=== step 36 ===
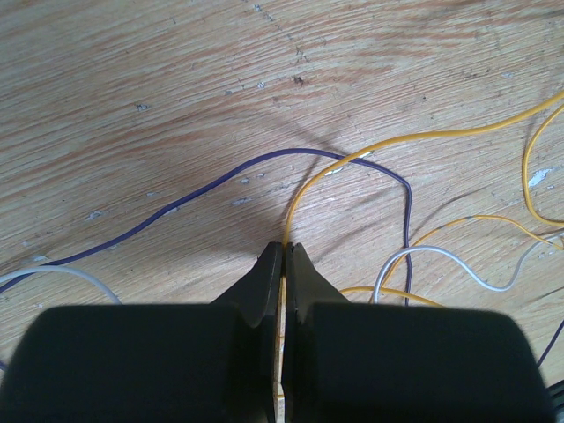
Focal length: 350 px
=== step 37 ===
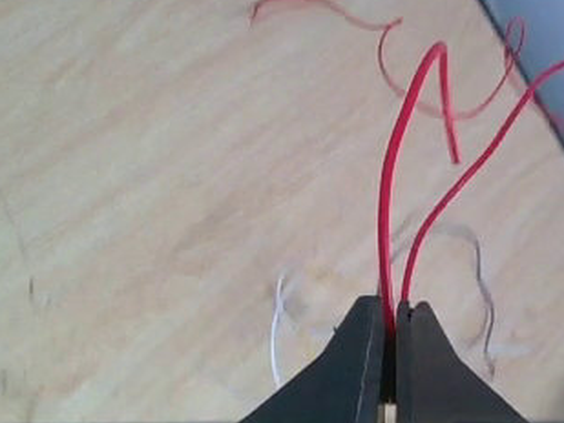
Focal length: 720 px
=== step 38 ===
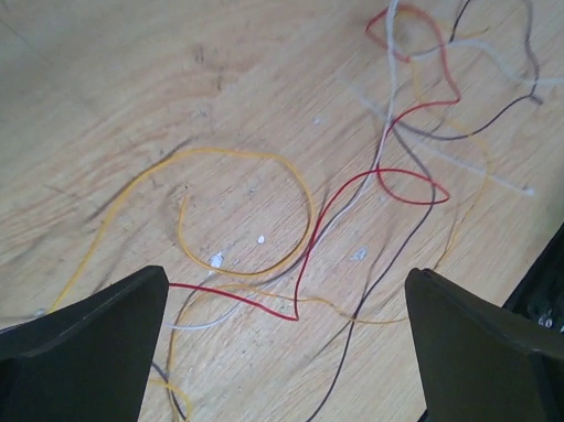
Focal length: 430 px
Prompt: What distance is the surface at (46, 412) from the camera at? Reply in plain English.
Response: 74 mm, roughly.

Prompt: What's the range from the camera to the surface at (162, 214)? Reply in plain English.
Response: The depth is 264 mm.

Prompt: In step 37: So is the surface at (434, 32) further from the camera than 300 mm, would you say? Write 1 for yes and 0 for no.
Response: 1

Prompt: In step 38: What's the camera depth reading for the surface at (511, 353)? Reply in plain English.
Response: About 76 mm from the camera.

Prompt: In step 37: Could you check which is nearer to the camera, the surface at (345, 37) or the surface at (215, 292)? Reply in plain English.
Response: I'd say the surface at (215, 292).

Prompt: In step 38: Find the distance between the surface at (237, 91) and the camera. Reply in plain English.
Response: Roughly 280 mm from the viewpoint.

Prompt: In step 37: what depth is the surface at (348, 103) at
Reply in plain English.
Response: That's 481 mm.

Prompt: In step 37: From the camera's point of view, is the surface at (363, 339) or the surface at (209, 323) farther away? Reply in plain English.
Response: The surface at (209, 323).

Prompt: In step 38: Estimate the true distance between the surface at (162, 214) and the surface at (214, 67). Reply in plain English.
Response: It comes to 96 mm.

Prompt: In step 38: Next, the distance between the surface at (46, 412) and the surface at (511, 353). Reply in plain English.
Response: Looks like 84 mm.

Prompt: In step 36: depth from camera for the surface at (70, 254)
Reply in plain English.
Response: The camera is 129 mm from the surface at (70, 254).

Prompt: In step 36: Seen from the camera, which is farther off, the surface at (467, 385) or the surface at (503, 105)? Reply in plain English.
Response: The surface at (503, 105) is deeper.

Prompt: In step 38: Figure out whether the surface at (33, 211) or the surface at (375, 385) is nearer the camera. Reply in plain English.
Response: The surface at (33, 211) is closest.

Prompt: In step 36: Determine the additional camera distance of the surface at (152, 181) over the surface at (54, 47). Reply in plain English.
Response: 26 mm behind.

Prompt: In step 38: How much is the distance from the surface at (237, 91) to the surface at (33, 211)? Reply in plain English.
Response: Best guess: 139 mm.

